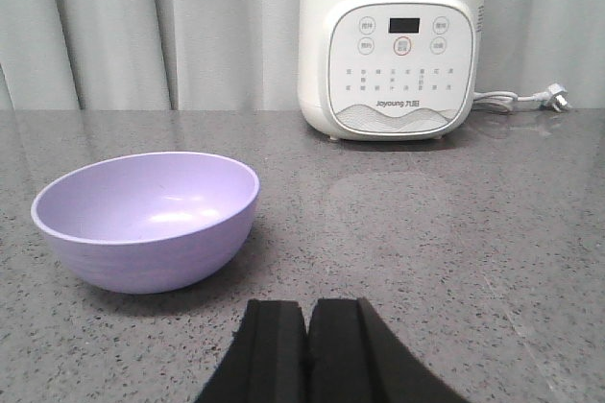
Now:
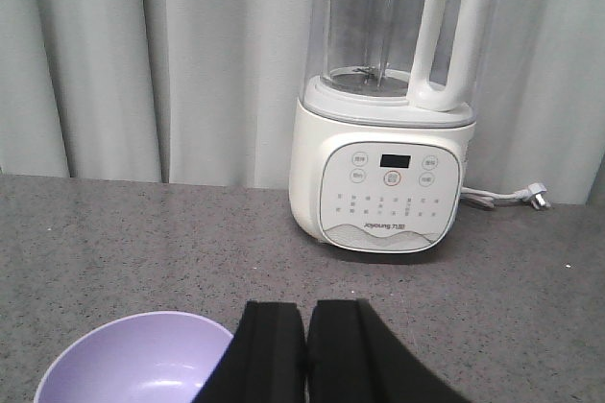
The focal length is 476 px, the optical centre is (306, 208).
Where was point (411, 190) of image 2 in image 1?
[423, 59]
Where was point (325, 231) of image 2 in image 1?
[336, 115]
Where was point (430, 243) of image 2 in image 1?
[447, 121]
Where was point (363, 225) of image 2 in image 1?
[375, 104]
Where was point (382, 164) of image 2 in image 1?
[391, 30]
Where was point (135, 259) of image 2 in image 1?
hidden
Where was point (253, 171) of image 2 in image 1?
[261, 94]
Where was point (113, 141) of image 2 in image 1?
[120, 68]
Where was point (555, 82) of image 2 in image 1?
out of view
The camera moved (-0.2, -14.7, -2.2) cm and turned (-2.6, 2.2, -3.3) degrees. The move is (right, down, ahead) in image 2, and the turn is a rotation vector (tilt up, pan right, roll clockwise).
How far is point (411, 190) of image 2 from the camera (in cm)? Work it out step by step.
Same point in image 1: (423, 59)
Lens distortion: small
Without the rotation = (423, 59) rotated by (2.6, -2.2, 3.3) degrees = (414, 43)
Disparity in y = 43 - 190 = -147 px
Pixels from centre = 43 - 208 = -165 px
Depth = (focal length * move down - pixels from centre * move ahead) / disparity = (476 * (-14.7) - (-165) * (-2.2)) / (-147) = (-6997.2 - 363) / (-147) = -7360.2 / (-147) = 50.1 cm
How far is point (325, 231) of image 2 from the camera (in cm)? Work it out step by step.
Same point in image 1: (336, 115)
Lens distortion: small
Without the rotation = (336, 115) rotated by (2.6, -2.2, 3.3) degrees = (324, 94)
Disparity in y = 94 - 231 = -137 px
Pixels from centre = 94 - 208 = -114 px
Depth = (focal length * move down - pixels from centre * move ahead) / disparity = (476 * (-14.7) - (-114) * (-2.2)) / (-137) = (-6997.2 - 250.8) / (-137) = -7248 / (-137) = 52.9 cm
